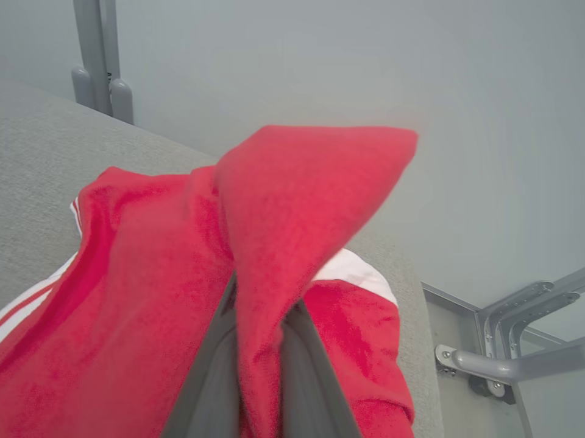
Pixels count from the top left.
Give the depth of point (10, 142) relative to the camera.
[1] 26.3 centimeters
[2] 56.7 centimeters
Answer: 1
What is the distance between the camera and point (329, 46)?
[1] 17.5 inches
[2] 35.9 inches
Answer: 1
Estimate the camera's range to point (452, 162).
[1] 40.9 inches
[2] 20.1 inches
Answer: 2
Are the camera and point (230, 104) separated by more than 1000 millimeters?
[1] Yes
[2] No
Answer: 2
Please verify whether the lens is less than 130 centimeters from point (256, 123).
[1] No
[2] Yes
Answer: 2
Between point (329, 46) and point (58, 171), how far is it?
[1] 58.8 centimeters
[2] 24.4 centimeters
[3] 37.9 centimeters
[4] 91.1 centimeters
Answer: 3
